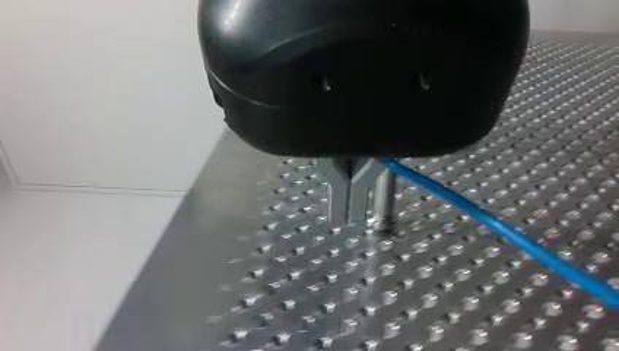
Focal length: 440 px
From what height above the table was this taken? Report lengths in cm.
17.0 cm
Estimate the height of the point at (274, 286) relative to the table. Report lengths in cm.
0.0 cm
